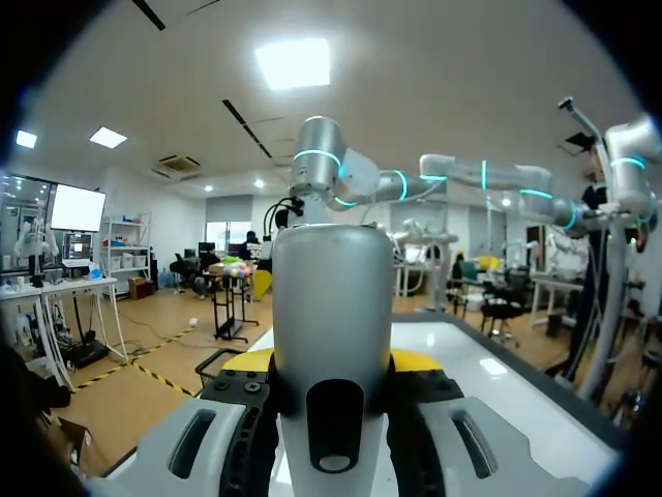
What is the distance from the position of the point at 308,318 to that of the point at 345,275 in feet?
0.07

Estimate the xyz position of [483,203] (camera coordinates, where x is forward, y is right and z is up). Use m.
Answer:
(4.289, 3.526, 1.263)

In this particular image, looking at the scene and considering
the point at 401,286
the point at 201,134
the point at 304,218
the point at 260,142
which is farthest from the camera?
the point at 401,286

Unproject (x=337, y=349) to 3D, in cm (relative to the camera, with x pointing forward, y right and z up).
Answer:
(7.2, 0.0, -3.3)

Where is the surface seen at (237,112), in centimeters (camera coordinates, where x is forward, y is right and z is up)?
(200.1, -117.6, 171.1)

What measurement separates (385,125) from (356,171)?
2.55 meters

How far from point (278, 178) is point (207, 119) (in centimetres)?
243.4

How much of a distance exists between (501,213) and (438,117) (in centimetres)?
335.1

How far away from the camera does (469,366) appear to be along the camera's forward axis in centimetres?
37.4

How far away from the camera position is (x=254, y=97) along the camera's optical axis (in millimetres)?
1784

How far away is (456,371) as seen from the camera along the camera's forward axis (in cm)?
36.2

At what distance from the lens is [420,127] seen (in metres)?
2.36

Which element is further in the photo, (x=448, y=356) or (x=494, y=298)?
(x=494, y=298)

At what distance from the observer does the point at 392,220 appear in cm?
449.5

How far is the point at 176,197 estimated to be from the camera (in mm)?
4181

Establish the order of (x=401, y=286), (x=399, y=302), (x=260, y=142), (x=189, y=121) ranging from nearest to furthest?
(x=189, y=121) < (x=260, y=142) < (x=399, y=302) < (x=401, y=286)

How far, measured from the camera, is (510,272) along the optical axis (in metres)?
2.33

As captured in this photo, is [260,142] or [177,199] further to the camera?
[177,199]

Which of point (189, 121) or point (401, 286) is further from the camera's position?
point (401, 286)

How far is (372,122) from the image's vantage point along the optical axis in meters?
2.38

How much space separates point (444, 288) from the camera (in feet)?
7.24

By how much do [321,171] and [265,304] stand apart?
3.71m

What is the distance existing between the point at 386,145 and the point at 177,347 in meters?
3.75
